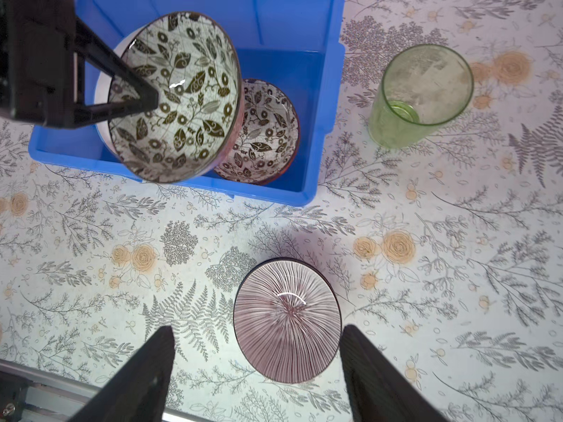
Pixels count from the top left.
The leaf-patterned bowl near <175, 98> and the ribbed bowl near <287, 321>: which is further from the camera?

ribbed bowl

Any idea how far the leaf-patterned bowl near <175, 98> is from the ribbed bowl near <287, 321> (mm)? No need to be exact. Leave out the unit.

262

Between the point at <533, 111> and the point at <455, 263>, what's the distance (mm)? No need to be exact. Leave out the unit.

208

